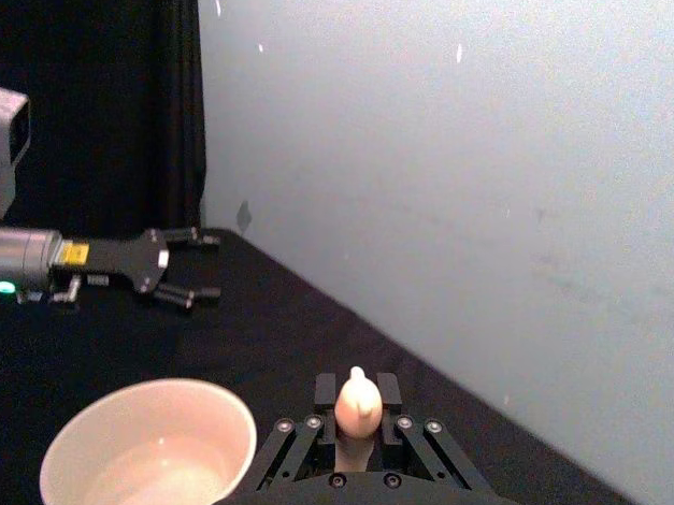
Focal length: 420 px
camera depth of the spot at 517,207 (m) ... 0.42
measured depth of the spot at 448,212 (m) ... 0.48
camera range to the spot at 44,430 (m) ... 0.36
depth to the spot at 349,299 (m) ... 0.65
